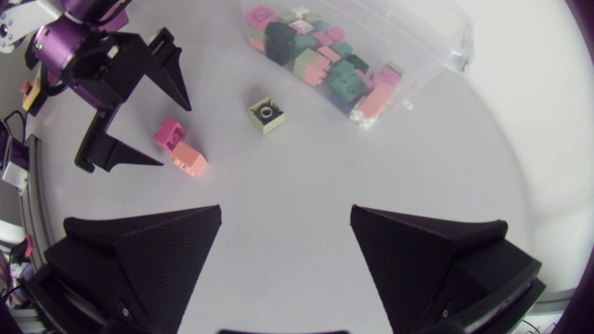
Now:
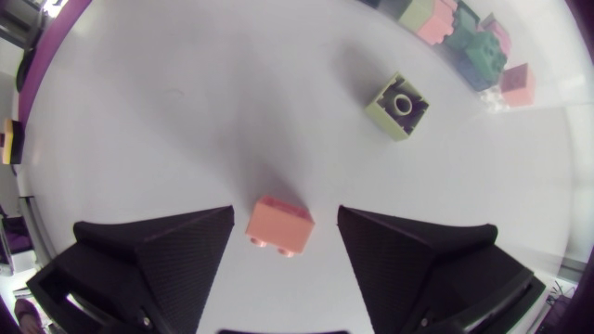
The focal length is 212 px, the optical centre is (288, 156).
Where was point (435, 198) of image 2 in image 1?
[292, 175]
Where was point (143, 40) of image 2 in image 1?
hidden
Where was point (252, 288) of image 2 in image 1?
[165, 205]
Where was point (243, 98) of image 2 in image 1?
[193, 105]
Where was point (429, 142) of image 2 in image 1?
[291, 140]
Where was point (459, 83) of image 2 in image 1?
[333, 110]
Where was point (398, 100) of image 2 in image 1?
[264, 110]
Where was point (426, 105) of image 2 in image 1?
[282, 112]
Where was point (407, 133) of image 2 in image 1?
[264, 125]
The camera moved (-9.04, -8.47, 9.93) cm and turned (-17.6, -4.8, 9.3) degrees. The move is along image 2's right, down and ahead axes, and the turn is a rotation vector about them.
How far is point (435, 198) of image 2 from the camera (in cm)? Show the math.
In image 1: (292, 175)
Lens distortion: too large to triangulate
Estimated depth ≈ 13.0 cm
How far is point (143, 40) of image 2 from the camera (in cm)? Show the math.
In image 1: hidden, so can't triangulate
Estimated depth ≈ 14.4 cm
